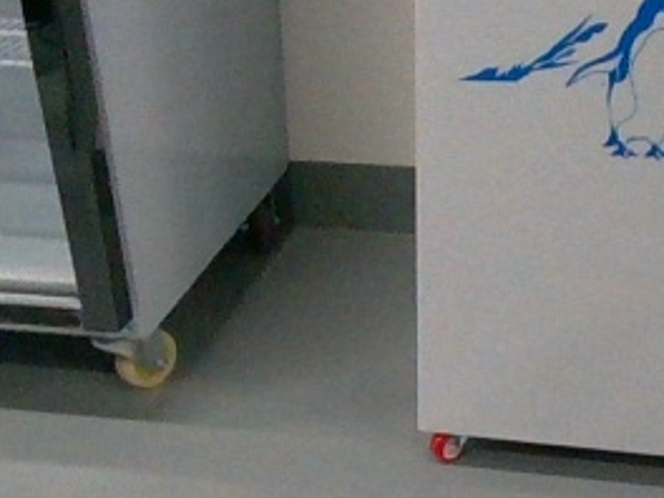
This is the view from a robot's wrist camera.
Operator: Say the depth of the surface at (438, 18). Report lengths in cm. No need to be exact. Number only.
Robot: 77
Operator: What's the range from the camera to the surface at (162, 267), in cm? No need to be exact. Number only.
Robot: 93
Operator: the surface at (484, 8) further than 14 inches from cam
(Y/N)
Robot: Y
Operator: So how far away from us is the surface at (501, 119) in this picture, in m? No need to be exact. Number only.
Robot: 0.79
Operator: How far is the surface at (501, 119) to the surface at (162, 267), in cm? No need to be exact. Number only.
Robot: 34
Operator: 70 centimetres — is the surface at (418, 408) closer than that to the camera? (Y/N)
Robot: N
